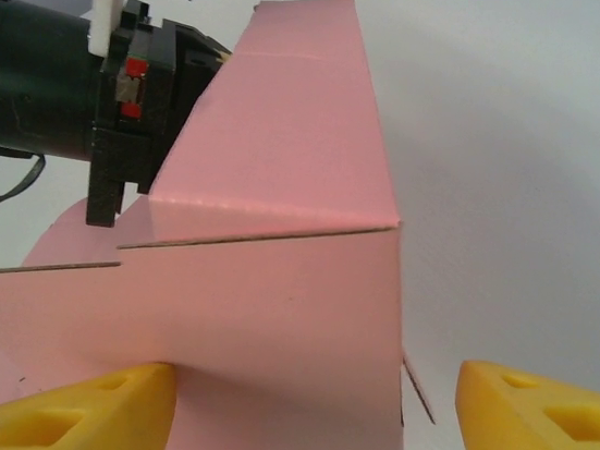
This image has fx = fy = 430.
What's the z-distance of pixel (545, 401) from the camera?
Pixel (545, 401) sits about 71 millimetres away.
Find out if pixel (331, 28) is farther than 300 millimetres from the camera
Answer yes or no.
no
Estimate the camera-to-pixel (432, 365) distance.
It's about 273 millimetres away.
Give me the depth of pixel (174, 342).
Roughly 85 millimetres from the viewpoint.
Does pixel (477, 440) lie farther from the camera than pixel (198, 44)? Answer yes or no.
no
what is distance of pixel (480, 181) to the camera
Around 328 millimetres.
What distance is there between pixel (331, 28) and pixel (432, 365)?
Around 219 millimetres.
